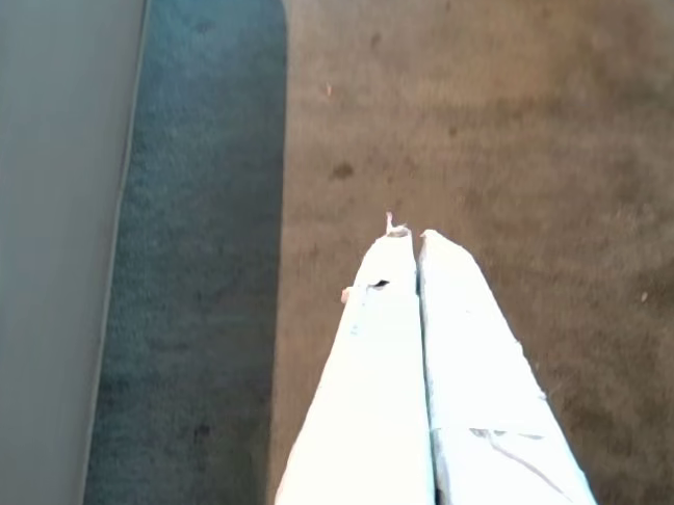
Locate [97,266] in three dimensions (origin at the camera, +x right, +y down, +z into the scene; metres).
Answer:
(-0.189, 0.012, 0.538)

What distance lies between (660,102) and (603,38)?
110 mm

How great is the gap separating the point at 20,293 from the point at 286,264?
39.1cm

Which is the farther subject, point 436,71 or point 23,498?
point 436,71

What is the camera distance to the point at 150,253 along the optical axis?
77.3 cm

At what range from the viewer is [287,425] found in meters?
0.699

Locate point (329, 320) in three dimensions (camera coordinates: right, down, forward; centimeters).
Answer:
(-0.8, 7.6, 73.9)

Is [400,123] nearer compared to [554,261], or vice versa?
[554,261]

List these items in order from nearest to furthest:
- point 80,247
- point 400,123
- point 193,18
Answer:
point 80,247 < point 400,123 < point 193,18

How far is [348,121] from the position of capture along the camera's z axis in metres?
0.827

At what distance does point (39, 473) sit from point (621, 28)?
2.692 ft

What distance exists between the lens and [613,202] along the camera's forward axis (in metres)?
0.777

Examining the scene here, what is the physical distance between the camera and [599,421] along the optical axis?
0.690 m

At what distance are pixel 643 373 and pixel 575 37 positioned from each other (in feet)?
1.407

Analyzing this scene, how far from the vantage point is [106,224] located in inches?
22.03

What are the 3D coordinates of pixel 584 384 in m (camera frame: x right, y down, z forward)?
(0.263, 0.142, 0.705)

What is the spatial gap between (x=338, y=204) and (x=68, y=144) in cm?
37.0

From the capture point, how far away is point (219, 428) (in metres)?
0.700

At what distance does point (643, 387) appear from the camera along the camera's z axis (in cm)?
70.1

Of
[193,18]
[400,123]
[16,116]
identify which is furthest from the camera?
[193,18]

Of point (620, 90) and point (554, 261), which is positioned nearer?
point (554, 261)

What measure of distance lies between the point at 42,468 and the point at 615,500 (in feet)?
1.757

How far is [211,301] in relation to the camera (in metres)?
0.750
